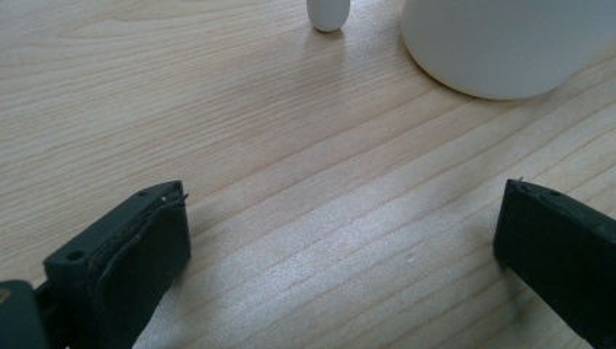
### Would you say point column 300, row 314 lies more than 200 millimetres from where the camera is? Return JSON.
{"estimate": false}

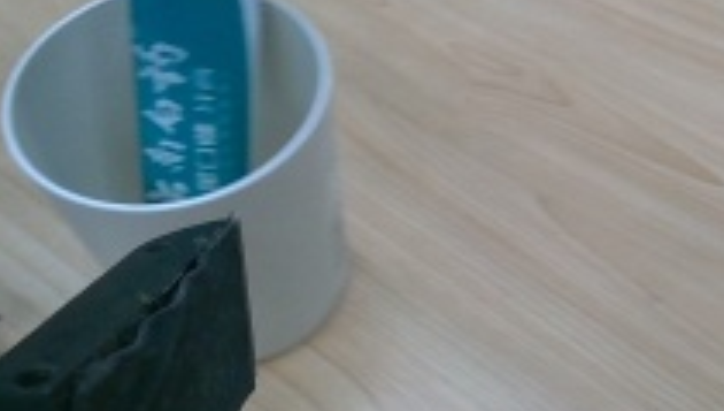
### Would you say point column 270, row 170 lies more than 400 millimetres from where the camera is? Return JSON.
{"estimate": false}

